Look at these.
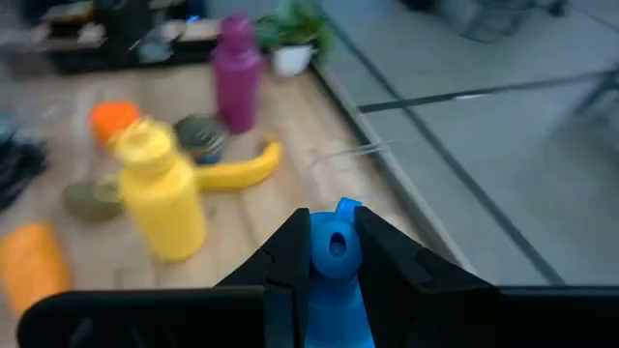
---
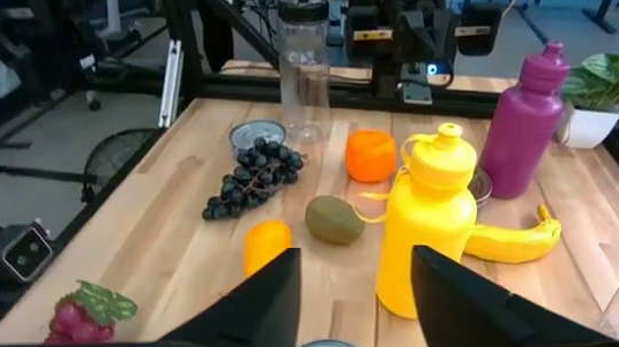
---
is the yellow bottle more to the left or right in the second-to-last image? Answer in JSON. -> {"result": "left"}
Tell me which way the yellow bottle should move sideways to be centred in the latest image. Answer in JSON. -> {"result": "left"}
